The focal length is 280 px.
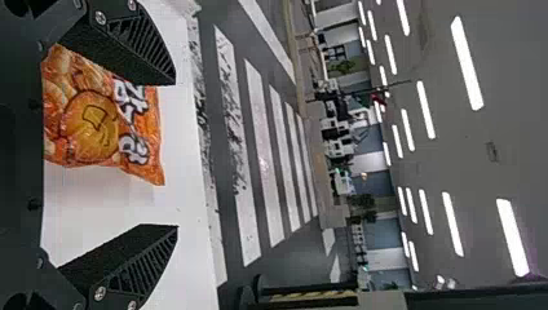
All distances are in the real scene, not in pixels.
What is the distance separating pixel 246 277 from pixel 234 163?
987mm

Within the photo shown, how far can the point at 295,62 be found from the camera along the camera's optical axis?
6.839 m

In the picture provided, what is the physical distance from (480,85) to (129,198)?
4.219 m

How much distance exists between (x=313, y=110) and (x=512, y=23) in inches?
174.73

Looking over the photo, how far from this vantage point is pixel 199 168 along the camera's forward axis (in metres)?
0.586

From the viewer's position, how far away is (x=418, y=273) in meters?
11.027

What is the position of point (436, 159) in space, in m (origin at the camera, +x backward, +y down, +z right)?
(-5.987, 0.123, 3.382)

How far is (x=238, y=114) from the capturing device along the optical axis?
2891 millimetres

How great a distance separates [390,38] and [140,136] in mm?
9083

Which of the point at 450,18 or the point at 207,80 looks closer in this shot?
the point at 207,80

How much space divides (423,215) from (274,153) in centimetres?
653.6

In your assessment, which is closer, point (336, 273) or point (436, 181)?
point (436, 181)

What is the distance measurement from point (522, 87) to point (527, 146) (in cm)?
58.5

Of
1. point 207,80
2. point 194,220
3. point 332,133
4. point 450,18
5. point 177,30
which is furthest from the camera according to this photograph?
point 332,133

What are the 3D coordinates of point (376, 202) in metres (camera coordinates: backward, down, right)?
(-13.519, 2.336, 4.741)

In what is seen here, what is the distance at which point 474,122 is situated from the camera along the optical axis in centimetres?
379.7

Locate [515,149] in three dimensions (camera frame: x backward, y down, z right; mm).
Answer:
(-2965, -49, 2522)

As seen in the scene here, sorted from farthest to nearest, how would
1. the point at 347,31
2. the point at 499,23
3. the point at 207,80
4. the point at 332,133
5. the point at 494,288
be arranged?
the point at 347,31, the point at 332,133, the point at 499,23, the point at 207,80, the point at 494,288

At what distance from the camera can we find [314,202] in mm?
6186

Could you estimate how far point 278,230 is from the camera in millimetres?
3429

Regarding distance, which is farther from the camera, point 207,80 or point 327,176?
point 327,176

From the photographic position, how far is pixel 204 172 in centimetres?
204.9

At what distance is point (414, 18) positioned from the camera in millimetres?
5629
